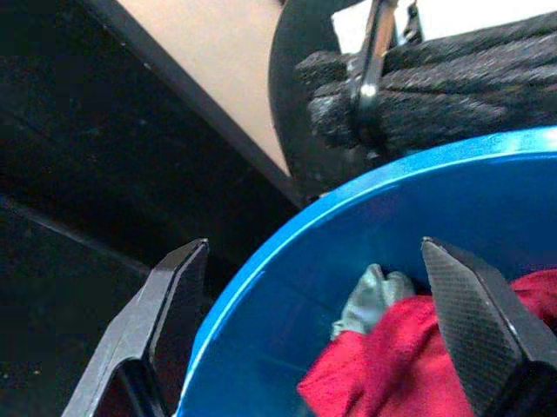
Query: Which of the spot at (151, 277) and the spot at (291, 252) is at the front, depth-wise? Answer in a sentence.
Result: For the spot at (151, 277) versus the spot at (291, 252), closer to the camera is the spot at (151, 277).
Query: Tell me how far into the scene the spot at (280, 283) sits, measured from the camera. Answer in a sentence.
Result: The distance between the lens and the spot at (280, 283) is 20.8 cm.
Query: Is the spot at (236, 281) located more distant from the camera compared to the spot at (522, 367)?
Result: Yes
